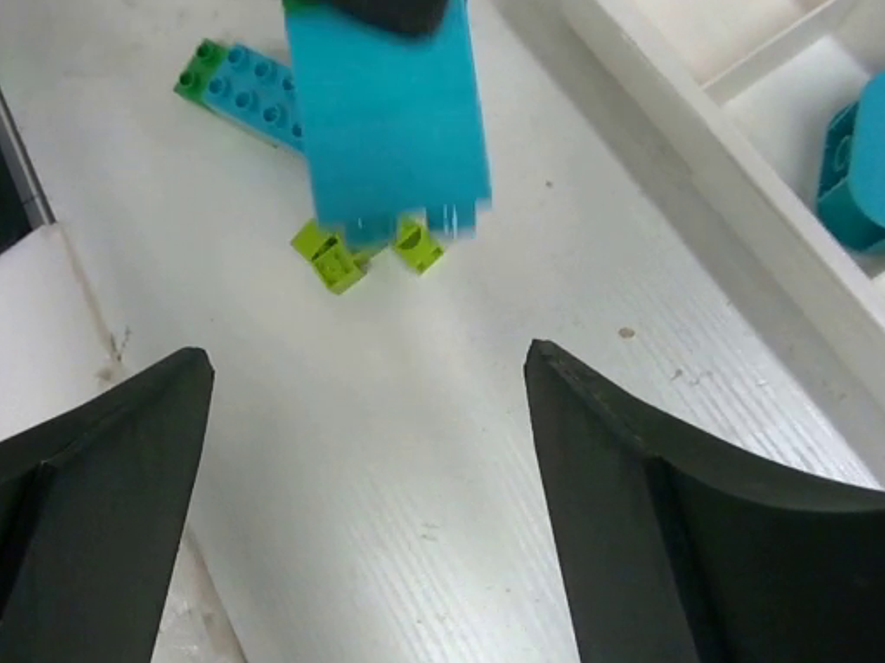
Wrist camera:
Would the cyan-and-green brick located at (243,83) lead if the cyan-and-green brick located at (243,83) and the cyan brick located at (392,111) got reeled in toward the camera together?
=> no
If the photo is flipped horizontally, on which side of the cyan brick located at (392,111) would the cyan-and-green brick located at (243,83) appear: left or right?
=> right
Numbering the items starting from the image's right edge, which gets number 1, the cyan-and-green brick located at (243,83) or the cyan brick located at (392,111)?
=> the cyan brick
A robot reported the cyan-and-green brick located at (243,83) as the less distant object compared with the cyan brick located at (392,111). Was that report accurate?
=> no
